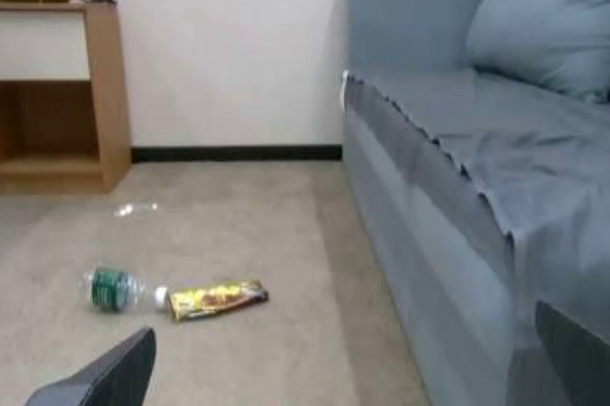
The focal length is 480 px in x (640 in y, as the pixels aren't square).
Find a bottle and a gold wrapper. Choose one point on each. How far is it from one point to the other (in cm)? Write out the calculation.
Bottle: pixel (113, 291), depth ≈ 96.2 cm
Gold wrapper: pixel (204, 302), depth ≈ 98.5 cm
Gap across the image ≈ 17.7 cm
Depth gap = 98.5 − 96.2 = 2.3 cm
Total distance = √(gap across the image² + depth gap²) = √(17.7² + 2.3²) = 17.8 cm
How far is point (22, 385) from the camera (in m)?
0.796
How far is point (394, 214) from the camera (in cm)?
87.0
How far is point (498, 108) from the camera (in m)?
0.920
